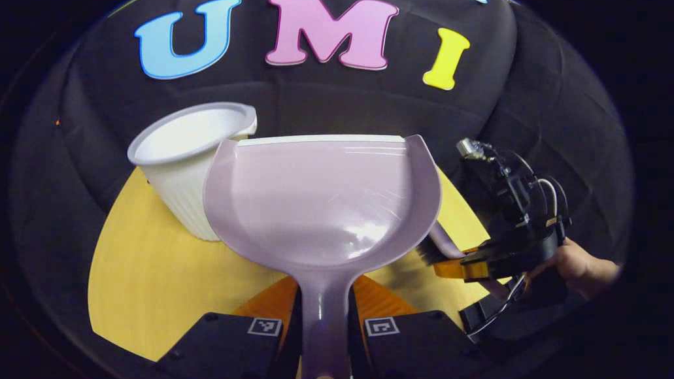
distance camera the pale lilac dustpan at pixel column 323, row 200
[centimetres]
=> 16.7 cm.
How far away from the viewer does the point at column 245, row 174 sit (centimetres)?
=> 16.8 cm.
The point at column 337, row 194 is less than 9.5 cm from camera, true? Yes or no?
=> No.
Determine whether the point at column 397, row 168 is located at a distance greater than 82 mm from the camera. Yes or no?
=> Yes.
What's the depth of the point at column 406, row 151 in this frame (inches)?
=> 7.2 in.
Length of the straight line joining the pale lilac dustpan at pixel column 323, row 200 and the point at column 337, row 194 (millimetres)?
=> 13 mm.
